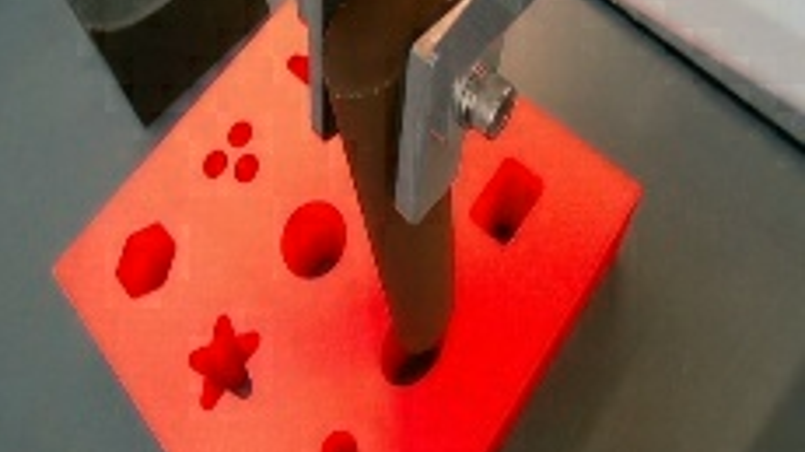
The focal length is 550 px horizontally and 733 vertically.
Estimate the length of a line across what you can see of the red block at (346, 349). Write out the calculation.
True size ≈ 23.3 cm
Edge pixels: (112, 204), (499, 443)
Size in pixels = √((499 − 112)² + (443 − 204)²) = 455 px
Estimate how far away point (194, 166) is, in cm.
31.9
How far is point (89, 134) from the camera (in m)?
0.411
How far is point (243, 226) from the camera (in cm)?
29.8
